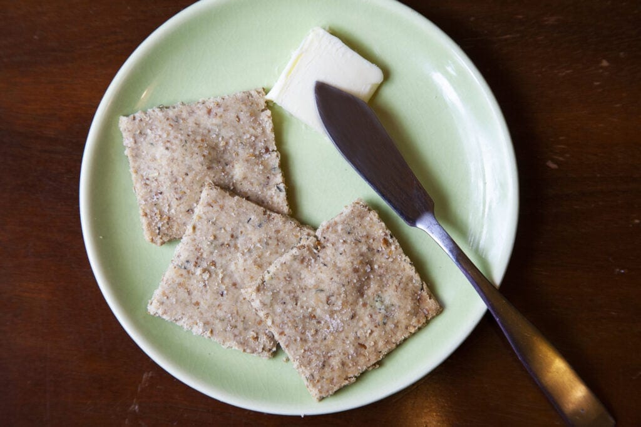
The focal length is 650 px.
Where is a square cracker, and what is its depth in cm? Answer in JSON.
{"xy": [343, 300], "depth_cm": 24.8}
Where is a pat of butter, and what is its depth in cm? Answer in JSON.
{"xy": [324, 70], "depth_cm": 25.3}
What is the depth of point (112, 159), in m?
0.256
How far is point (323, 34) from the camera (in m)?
0.250
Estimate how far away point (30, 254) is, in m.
0.267
